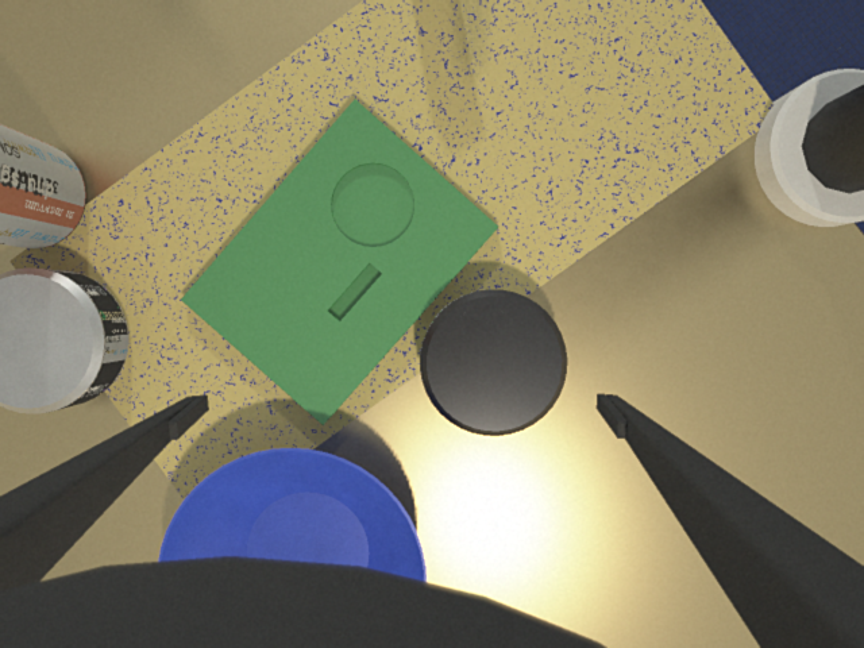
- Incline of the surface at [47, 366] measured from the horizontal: 0 degrees
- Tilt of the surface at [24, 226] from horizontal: 90 degrees
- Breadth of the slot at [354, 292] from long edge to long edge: 1.0cm
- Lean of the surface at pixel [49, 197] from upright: 0 degrees
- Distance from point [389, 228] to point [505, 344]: 10.2cm
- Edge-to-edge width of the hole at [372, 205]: 5.1cm
